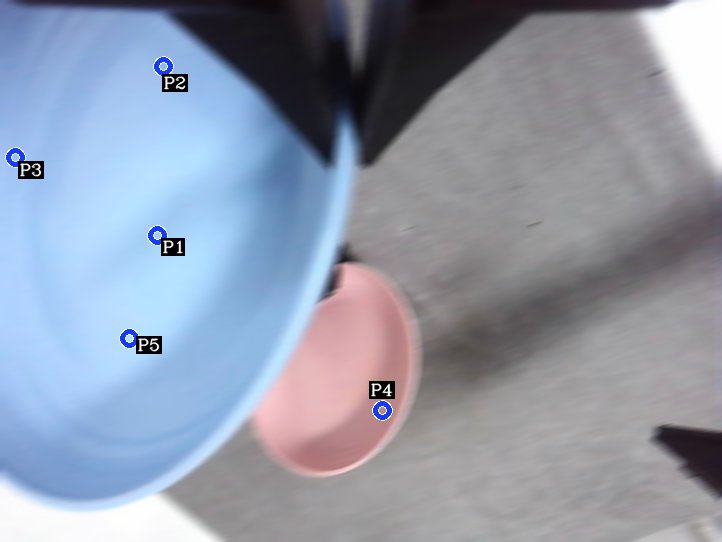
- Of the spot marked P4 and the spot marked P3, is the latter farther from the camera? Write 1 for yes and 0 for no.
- 0
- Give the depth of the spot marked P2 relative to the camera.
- 6.2 inches.
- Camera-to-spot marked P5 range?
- 6.1 inches.
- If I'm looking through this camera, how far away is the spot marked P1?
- 6.1 inches.
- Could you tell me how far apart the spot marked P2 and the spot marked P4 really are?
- 14.6 inches.
